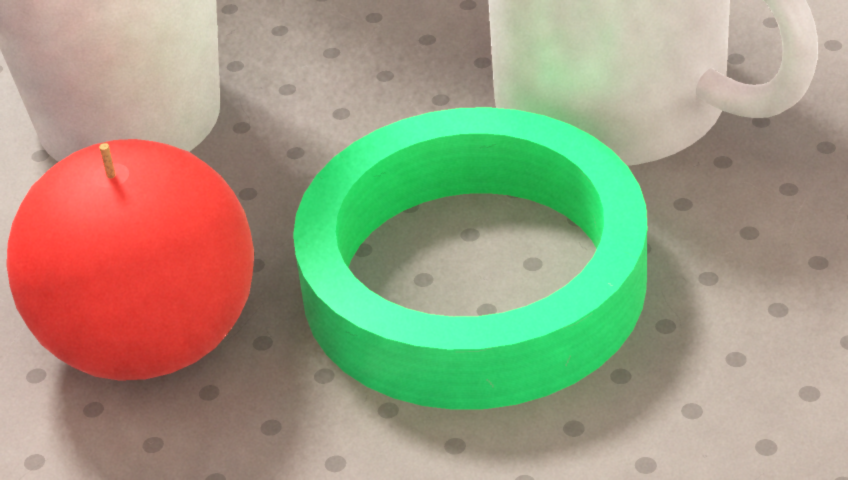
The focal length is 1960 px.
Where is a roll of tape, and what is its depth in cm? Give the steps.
Pixel: (485, 345)
Edges: (297, 265), (646, 252)
Span in pixels = √((646 − 297)² + (265 − 252)²) = 349 px
Physical span ≈ 9.7 cm
Distance from the camera = focal length × physical span ÷ span in pixels = 1960 × 9.7 ÷ 349 = 54.5 cm
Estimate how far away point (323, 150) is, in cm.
61.7
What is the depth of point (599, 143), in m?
0.57
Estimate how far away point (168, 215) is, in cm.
51.4
